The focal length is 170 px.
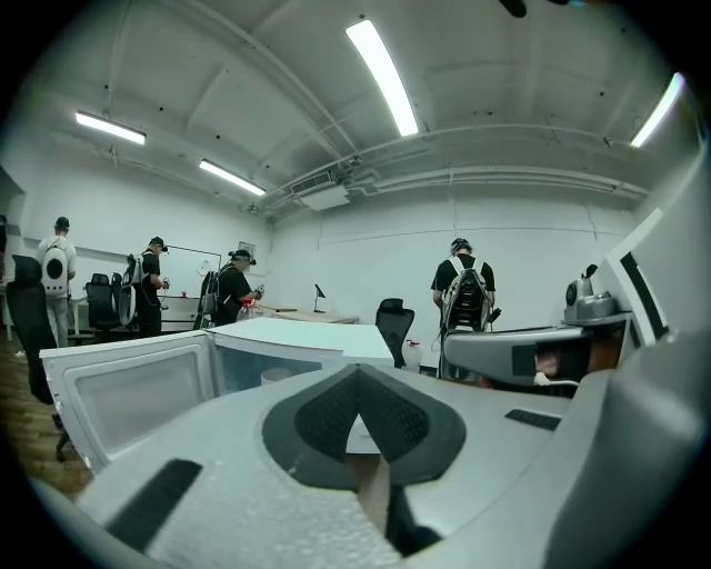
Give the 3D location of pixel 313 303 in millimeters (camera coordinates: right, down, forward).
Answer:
(-903, 479, 3487)

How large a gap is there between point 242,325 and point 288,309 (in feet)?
11.077

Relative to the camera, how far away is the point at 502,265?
2007mm

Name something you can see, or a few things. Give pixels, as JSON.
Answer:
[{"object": "cup", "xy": [276, 377]}]

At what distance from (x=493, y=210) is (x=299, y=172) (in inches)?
142.88

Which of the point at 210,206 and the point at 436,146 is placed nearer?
the point at 436,146

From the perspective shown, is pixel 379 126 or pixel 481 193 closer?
pixel 379 126

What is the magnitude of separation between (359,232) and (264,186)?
7.488 ft

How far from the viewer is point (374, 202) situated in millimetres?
3092

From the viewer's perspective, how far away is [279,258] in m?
4.151

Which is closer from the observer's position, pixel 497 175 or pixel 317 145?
pixel 497 175

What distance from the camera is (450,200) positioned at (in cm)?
244.4

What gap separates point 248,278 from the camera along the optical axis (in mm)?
3879

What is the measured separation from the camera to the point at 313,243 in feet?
12.075

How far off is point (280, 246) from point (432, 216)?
3668 mm

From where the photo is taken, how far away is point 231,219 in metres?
3.355

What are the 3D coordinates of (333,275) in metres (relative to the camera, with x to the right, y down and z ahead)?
(-0.452, -0.128, 3.343)

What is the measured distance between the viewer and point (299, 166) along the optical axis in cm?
280.9
